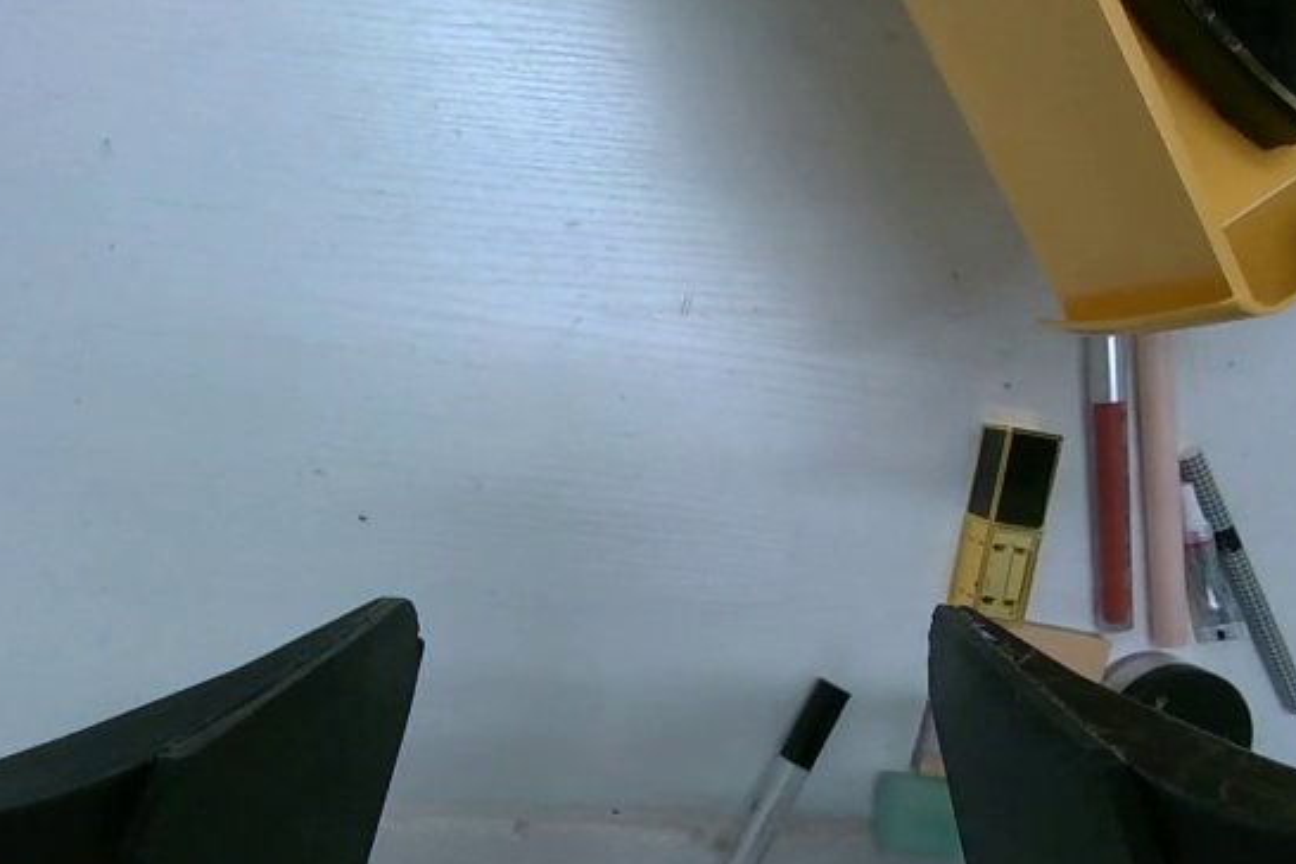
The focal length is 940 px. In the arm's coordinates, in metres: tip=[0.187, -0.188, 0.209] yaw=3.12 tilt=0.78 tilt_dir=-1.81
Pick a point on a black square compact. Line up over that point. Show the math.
Black square compact: pixel (1290, 13)
Where the gripper would land: (578, 496)
Error right in the picture ≈ 0.169 m
Error up in the picture ≈ 0.131 m
Picture right, in the arm's axes = (cos(yaw), sin(yaw)) = (cos(3.12), sin(3.12)) = (-1.000, 0.022)
Picture up, in the arm's axes = (-sin(yaw), cos(yaw)) = (-0.022, -1.000)
Move = error right × picture right + error up × picture up = 0.169 × (-1.000, 0.022) + 0.131 × (-0.022, -1.000) = (-0.172, -0.127) m
Goal = tip + move = (0.187, -0.188) + (-0.172, -0.127) = (0.015, -0.315) m
Length of the move = √((-0.172)² + (-0.127)²) = 0.214 m
Lined up already (within 0.02 m)? 0.214 ≥ 0.02, so no
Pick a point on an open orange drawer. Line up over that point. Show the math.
Open orange drawer: pixel (1100, 155)
Where the gripper would land: (578, 496)
Error right in the picture ≈ 0.102 m
Error up in the picture ≈ 0.087 m
Picture right, in the arm's axes = (cos(yaw), sin(yaw)) = (cos(3.12), sin(3.12)) = (-1.000, 0.022)
Picture up, in the arm's axes = (-sin(yaw), cos(yaw)) = (-0.022, -1.000)
Move = error right × picture right + error up × picture up = 0.102 × (-1.000, 0.022) + 0.087 × (-0.022, -1.000) = (-0.104, -0.085) m
Goal = tip + move = (0.187, -0.188) + (-0.104, -0.085) = (0.083, -0.273) m
Length of the move = √((-0.104)² + (-0.085)²) = 0.134 m
Lined up already (within 0.02 m)? 0.134 ≥ 0.02, so no
